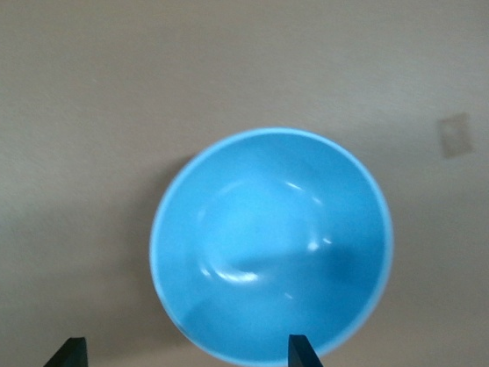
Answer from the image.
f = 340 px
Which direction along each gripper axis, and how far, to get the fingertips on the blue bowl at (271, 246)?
Right by 0.053 m, up by 0.033 m, forward by 0.078 m
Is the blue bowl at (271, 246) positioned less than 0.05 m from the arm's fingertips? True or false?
False
